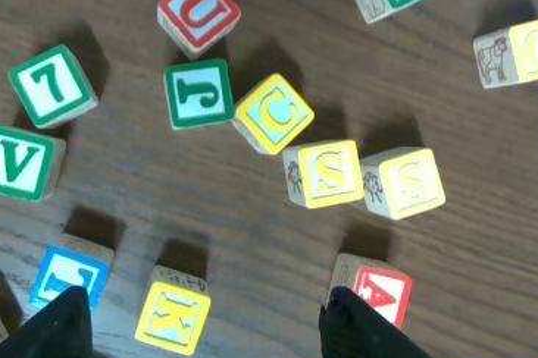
The red-faced cube @ x=197, y=12 stays where it is. Does the green cube @ x=197, y=88 need to move up or down in the image to get there?
(A) up
(B) down
-> A
Pick the yellow cube @ x=322, y=165 as your reference: is the green cube @ x=197, y=88 to the left or to the right in the frame?
(A) left
(B) right
-> A
The red-faced cube @ x=197, y=12 stays where it is. Does the yellow cube @ x=322, y=165 need to be moved left or right to reach it?
(A) left
(B) right
-> A
is the green cube @ x=197, y=88 less than 2.9 in across
(A) Yes
(B) No
-> A
Quick one: in the image, is the red-faced cube @ x=197, y=12 down or up from the yellow cube @ x=322, y=165?
(A) up
(B) down
-> A
